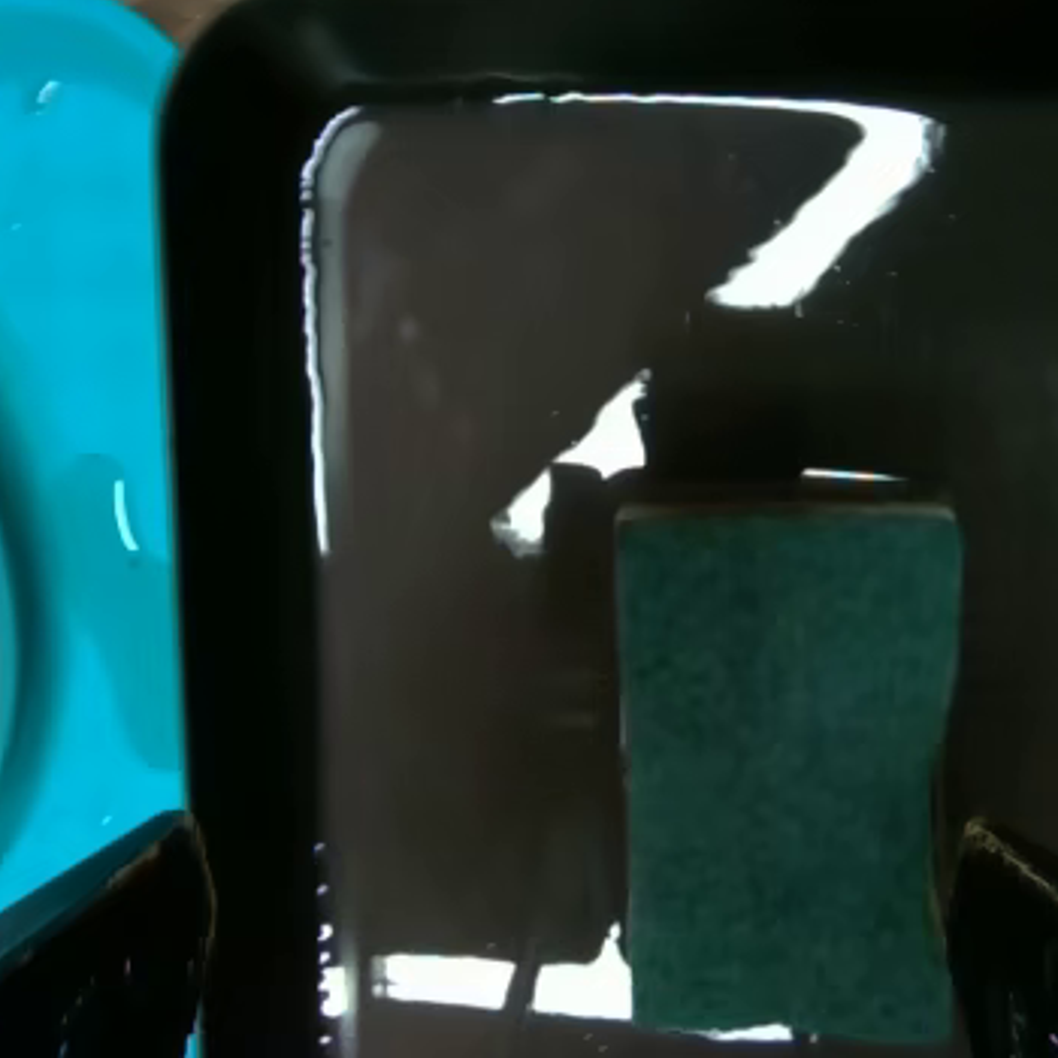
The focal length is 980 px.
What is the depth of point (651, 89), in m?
0.175
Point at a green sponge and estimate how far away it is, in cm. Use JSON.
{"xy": [787, 603], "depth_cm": 15.7}
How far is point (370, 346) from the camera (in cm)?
19.1
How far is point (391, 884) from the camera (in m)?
0.206
